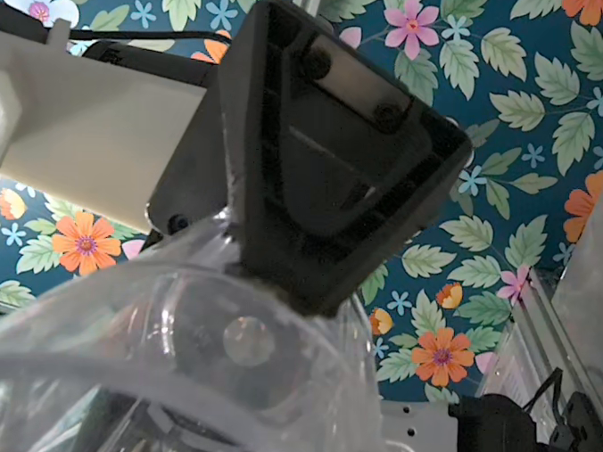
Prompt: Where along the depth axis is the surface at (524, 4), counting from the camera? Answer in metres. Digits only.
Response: 0.658

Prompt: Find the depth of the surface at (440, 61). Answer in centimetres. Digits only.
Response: 69.7

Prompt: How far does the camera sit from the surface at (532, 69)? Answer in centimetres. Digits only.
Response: 68.6

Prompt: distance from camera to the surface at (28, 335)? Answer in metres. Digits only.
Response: 0.094

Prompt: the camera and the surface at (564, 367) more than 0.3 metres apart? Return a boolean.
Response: true

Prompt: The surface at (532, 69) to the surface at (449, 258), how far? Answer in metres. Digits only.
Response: 0.257

